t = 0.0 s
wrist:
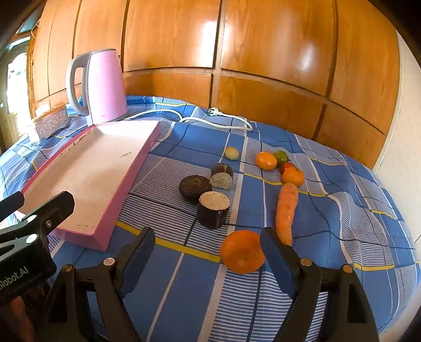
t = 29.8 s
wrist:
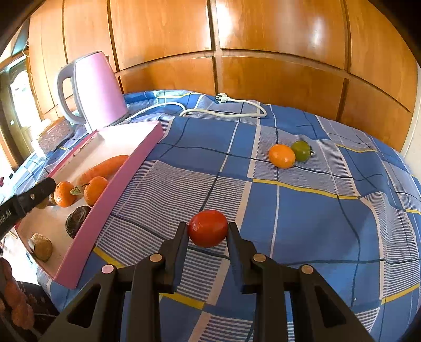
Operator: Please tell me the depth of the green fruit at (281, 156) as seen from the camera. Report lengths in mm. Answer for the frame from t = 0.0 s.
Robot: 288
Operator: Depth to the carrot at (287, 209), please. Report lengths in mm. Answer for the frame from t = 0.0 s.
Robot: 179
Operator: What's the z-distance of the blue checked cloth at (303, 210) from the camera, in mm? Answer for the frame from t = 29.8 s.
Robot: 159
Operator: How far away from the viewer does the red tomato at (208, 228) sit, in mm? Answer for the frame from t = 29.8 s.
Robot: 109
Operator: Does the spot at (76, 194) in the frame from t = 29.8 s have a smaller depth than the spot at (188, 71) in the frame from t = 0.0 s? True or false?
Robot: True.
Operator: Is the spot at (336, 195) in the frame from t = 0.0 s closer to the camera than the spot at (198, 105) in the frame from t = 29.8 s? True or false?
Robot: True.
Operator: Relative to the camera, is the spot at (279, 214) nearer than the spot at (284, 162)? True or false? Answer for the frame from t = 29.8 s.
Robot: True.
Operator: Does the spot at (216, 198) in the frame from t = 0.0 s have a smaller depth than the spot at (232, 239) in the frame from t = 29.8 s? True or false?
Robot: False.
